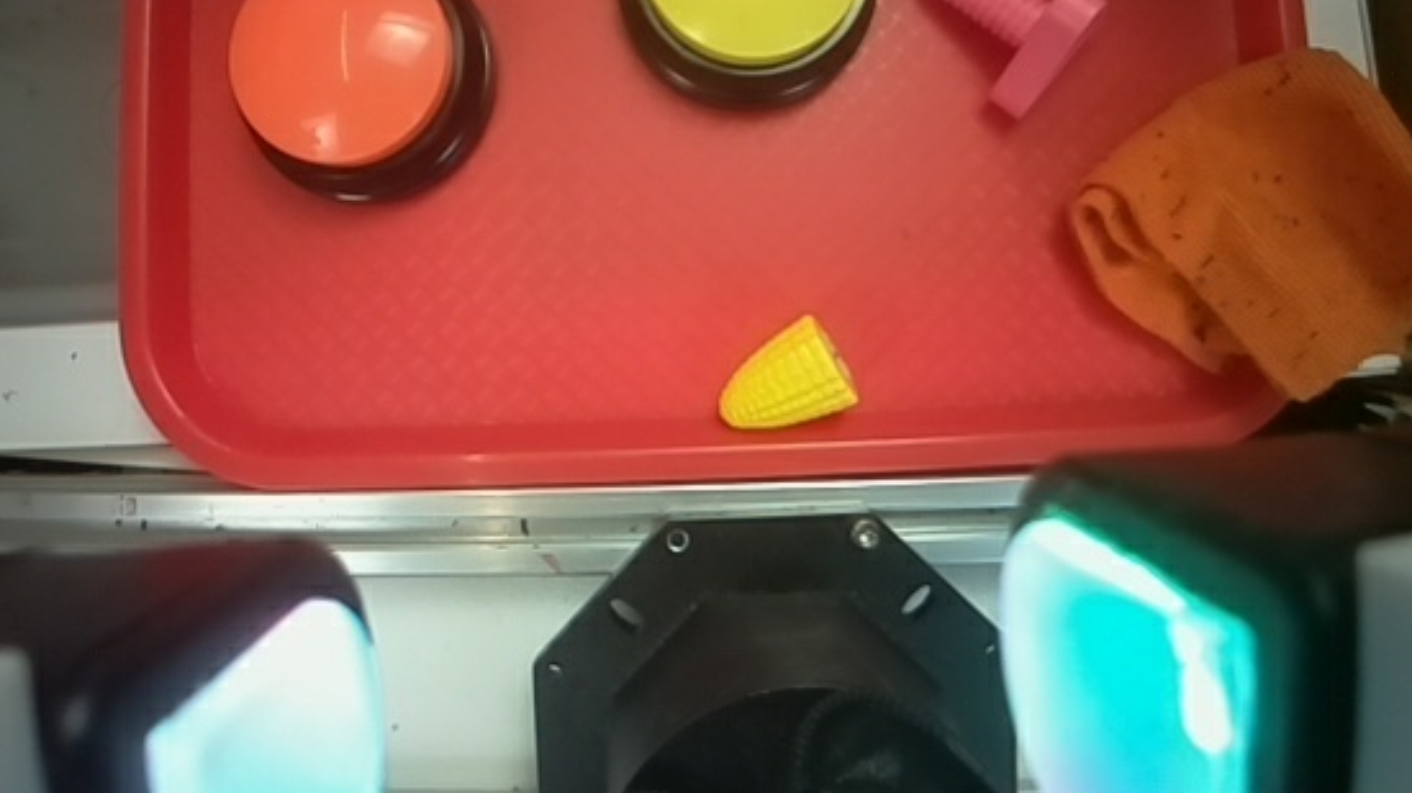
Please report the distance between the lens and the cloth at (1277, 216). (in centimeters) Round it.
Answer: 26 cm
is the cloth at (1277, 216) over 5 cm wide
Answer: Yep
